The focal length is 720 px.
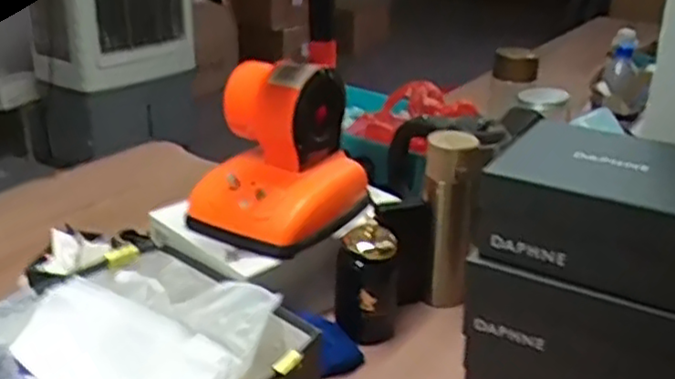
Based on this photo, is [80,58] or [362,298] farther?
[80,58]

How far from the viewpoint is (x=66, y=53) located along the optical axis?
2.615m

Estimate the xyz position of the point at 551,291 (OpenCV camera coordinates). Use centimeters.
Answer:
(20.6, 9.9, 69.2)

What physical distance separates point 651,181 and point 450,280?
1.069 feet

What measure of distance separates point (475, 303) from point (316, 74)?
0.349m

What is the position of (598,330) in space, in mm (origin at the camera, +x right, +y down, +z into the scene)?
(247, 133, 677)

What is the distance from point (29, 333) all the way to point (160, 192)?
676mm

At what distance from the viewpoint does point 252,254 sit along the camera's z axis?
877 mm

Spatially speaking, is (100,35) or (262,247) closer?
(262,247)

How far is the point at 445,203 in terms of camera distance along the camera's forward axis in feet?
3.033

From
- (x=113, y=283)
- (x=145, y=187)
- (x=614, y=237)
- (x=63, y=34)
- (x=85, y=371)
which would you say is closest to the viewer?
(x=614, y=237)

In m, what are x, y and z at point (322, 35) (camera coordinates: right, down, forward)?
(-0.020, -0.201, 0.938)

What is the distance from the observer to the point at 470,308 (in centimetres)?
75.3

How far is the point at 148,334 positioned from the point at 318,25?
17.41 inches

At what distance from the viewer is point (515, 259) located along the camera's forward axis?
27.73 inches

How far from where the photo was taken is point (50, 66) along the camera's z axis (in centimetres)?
267.7

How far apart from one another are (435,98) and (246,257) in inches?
18.16

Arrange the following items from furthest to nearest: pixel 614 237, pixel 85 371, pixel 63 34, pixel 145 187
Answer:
pixel 63 34, pixel 145 187, pixel 85 371, pixel 614 237

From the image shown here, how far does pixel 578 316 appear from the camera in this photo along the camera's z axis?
68.4cm

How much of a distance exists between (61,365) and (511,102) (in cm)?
81.8

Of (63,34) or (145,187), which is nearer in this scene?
(145,187)

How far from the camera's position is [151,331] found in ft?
2.674

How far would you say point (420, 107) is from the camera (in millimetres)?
1175
